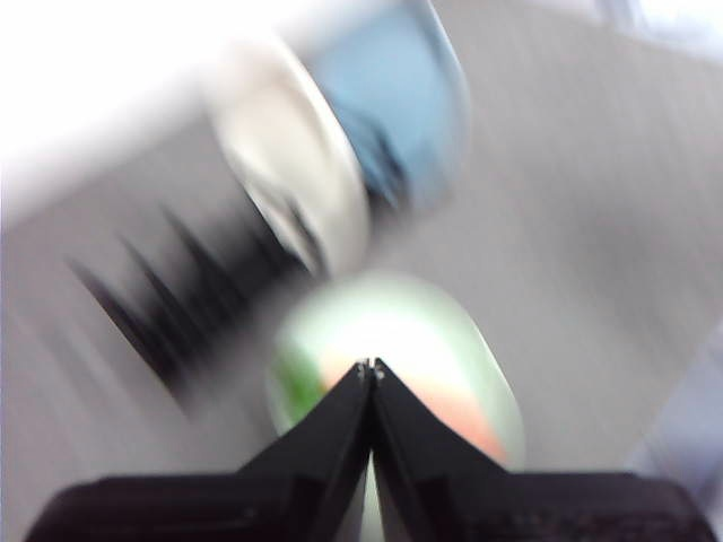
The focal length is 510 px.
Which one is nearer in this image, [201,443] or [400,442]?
[400,442]

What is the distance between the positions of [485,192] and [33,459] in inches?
22.78

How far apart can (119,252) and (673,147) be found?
750 millimetres

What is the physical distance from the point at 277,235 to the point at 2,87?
387 millimetres

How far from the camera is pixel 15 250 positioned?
69.4 cm

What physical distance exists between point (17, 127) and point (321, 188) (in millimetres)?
427

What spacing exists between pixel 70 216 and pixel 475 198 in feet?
1.85

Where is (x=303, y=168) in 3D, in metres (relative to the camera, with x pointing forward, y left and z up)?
(0.571, 0.074, 0.115)

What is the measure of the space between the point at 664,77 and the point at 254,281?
0.70m

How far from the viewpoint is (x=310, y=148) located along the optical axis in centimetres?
54.8

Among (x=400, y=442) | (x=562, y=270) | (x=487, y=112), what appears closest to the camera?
(x=400, y=442)

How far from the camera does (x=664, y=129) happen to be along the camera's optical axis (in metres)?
0.72

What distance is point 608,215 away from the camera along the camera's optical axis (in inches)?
24.60

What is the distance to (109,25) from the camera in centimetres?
68.6

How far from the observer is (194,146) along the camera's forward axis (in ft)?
2.66

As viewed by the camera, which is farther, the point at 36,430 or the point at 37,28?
the point at 37,28

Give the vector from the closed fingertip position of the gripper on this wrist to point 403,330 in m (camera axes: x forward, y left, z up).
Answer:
(0.401, -0.035, -0.034)

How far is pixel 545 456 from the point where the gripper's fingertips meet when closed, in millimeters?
370

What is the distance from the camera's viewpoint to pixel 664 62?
820 millimetres

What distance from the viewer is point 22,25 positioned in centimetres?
61.4

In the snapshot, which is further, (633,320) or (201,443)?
(633,320)

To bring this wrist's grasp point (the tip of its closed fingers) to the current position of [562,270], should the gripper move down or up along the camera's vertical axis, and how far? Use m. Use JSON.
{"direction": "up", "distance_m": 0.028}

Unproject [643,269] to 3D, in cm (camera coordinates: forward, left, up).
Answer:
(56.6, -30.0, 0.3)

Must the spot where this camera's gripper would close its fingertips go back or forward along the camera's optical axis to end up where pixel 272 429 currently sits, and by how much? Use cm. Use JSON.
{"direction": "forward", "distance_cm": 35.0}

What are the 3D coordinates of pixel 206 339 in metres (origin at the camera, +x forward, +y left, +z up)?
(0.535, 0.170, -0.070)

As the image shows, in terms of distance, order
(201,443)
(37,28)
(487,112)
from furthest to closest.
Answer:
1. (487,112)
2. (37,28)
3. (201,443)

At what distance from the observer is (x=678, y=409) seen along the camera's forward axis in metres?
0.46
